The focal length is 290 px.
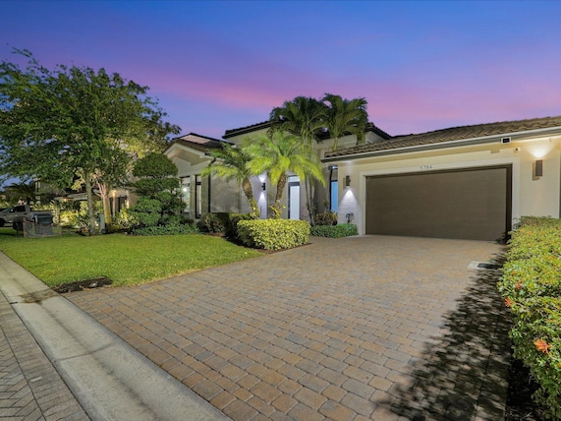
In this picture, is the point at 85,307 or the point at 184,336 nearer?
the point at 184,336

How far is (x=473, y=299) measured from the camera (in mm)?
4541

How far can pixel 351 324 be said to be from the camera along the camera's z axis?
150 inches

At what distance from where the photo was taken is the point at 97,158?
52.4ft

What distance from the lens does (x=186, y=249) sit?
10.2 m

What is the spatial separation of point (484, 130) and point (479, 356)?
10.8m

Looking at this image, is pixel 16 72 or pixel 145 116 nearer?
pixel 16 72

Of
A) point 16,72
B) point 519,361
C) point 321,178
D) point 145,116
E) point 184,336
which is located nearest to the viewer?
point 519,361

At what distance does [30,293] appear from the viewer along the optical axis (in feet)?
18.8

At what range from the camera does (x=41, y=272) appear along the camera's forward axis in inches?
283

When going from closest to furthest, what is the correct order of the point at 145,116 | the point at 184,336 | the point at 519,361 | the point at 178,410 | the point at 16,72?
the point at 178,410, the point at 519,361, the point at 184,336, the point at 16,72, the point at 145,116

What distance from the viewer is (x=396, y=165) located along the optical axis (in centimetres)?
1236

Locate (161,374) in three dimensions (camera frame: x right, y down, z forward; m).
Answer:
(-1.14, 1.58, 2.87)

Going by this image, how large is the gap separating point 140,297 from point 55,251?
24.0ft

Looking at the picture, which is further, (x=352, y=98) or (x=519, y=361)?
(x=352, y=98)

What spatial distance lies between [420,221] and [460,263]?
205 inches

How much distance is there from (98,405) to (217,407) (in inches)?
39.9

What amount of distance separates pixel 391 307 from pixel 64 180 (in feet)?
55.8

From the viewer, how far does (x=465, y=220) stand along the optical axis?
10836 mm

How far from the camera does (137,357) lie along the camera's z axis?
127 inches

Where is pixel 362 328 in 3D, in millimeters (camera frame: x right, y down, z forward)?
(1048, 1500, 3698)

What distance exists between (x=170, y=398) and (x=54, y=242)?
531 inches

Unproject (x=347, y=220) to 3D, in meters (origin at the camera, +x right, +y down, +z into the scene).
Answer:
(3.15, 0.48, 13.59)
